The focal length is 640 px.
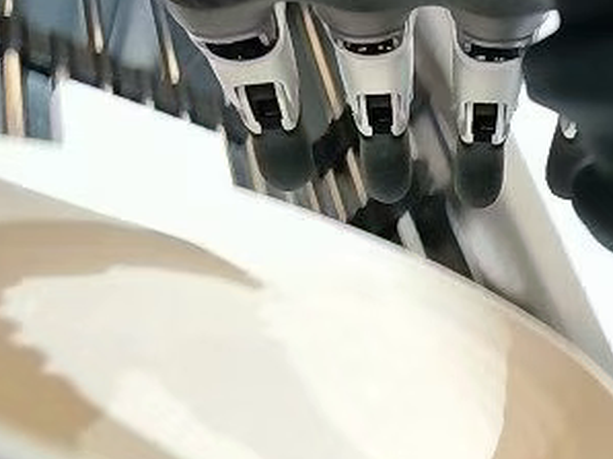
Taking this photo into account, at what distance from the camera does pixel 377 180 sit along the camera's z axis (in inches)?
6.94

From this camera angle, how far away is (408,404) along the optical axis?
19.5 cm

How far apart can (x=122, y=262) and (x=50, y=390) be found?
62 millimetres

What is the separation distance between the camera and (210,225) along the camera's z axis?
0.242 m

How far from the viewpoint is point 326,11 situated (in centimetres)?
12.4

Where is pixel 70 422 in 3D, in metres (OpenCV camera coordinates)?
(-0.047, 0.040, 0.139)

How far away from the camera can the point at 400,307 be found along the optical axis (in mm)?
240

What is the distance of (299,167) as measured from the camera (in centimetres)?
16.6

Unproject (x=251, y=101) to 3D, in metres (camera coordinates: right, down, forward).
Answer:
(-0.011, -0.027, 0.152)

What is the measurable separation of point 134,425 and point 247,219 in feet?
0.384

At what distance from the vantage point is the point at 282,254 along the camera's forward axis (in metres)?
0.248

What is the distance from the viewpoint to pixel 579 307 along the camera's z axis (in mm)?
245

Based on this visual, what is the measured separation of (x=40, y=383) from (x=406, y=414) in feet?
0.325

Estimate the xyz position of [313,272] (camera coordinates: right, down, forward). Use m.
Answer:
(0.003, 0.017, 0.246)

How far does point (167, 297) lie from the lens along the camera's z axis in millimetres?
199

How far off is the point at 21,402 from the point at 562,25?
12.3 cm
